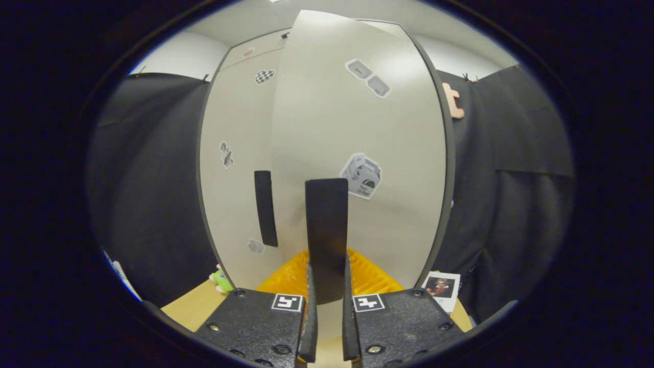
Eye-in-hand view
the surface at (298,177) depth (from camera) - 0.15 metres
Euclidean distance the surface at (341,111) to the surface at (403,135) - 0.08 metres
camera depth of the surface at (246,164) - 0.27 metres
the surface at (341,111) distance from viewpoint - 0.14 metres
estimated depth of the surface at (218,100) - 0.26 metres
sensor-to-surface at (265,274) distance - 0.33 metres
sensor-to-surface at (401,122) distance - 0.16 metres
the surface at (403,135) camera range - 0.16 metres
